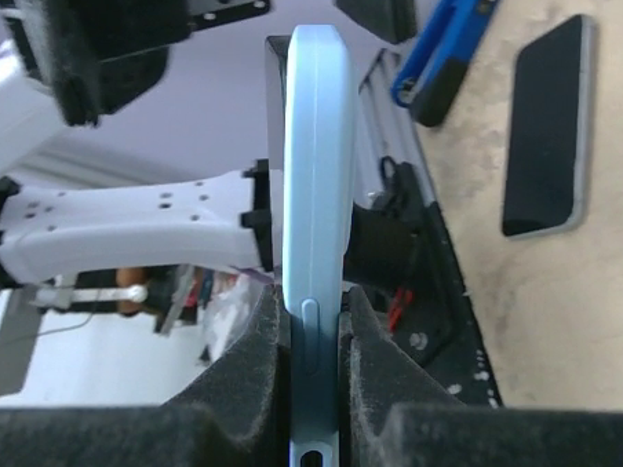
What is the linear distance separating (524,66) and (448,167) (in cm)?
11.1

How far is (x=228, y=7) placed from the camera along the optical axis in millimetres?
226

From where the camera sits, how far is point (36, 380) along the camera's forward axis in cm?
277.4

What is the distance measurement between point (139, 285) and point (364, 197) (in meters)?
1.25

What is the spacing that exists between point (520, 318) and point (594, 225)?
0.08 meters

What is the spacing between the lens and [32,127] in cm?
36.6

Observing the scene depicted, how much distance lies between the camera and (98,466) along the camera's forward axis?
0.03 metres

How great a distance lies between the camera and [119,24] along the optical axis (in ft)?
0.69

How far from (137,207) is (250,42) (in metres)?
0.30

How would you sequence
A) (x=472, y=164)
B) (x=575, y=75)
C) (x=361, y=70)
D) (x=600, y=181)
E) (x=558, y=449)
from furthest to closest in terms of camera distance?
1. (x=361, y=70)
2. (x=472, y=164)
3. (x=575, y=75)
4. (x=600, y=181)
5. (x=558, y=449)

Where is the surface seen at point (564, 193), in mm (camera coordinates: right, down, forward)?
(155, -24, 362)

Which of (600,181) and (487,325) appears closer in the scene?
(600,181)

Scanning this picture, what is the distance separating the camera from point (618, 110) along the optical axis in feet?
1.15

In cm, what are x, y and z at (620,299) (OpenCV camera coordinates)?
(16.5, 3.5, 31.5)

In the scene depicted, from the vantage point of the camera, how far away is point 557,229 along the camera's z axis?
1.200 feet

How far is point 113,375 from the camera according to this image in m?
2.87

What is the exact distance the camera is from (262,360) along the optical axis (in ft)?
0.31

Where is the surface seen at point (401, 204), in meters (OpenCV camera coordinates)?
(0.083, -0.026, 0.548)

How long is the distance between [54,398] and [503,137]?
9.105ft

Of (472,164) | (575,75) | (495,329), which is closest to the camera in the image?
(575,75)

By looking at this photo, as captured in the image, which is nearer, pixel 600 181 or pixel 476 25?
pixel 600 181

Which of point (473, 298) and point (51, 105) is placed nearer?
point (51, 105)

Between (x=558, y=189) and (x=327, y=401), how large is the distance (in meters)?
0.33
